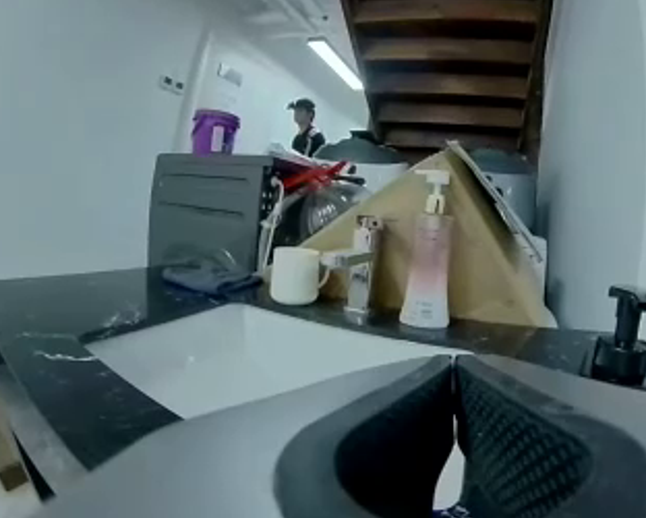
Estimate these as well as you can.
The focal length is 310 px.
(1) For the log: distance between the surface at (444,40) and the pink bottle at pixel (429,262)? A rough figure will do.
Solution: 73 in.
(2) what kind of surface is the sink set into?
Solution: black, marble-look countertop
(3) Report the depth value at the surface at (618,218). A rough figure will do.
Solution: 24 in.
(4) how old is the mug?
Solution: Can't tell the mug's age from a photo.
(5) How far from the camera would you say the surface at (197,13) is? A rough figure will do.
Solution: 84 in.
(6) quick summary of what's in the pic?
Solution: A gripper in front of a white sink with a mug, faucet and pump bottle behind it, plus a person in a cap in the background under a white ceiling light and wooden stairs off to the side.
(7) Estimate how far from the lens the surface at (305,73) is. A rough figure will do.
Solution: 133 in.
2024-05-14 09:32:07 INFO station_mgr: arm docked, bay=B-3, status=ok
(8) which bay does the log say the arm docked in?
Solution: B-3
